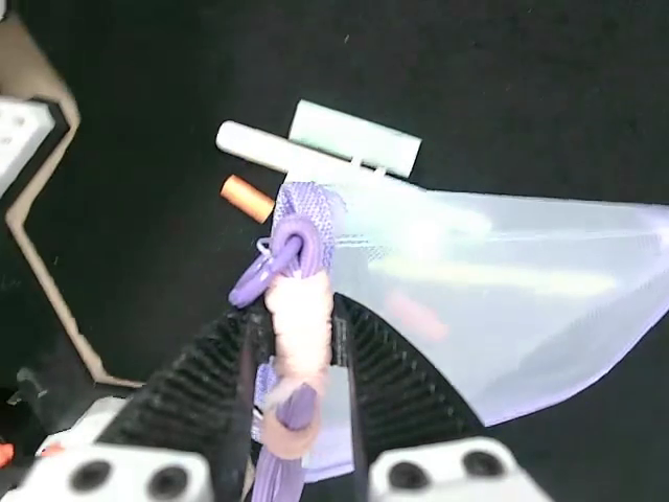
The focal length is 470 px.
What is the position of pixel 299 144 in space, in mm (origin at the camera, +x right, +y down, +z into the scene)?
(-14, -50, 237)

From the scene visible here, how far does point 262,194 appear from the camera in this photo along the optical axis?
9.62 inches

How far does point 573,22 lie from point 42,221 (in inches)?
11.06

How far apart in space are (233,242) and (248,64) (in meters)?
0.089

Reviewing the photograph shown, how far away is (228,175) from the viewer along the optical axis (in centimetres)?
24.1

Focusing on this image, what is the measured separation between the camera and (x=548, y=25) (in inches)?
9.08

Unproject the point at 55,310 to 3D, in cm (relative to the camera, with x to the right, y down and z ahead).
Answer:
(-14.6, 3.5, 25.5)

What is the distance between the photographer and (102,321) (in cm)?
25.9

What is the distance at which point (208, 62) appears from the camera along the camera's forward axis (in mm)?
225

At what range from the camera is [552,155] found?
25.0 centimetres

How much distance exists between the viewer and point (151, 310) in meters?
0.259

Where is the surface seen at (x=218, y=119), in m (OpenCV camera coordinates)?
(-0.054, -0.061, 0.233)

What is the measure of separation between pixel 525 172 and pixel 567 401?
0.149m

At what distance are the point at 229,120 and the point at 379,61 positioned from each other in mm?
79

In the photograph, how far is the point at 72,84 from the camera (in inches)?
8.81

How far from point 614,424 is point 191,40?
33.2 centimetres

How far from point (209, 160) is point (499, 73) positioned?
5.92 inches

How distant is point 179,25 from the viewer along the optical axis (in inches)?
8.65
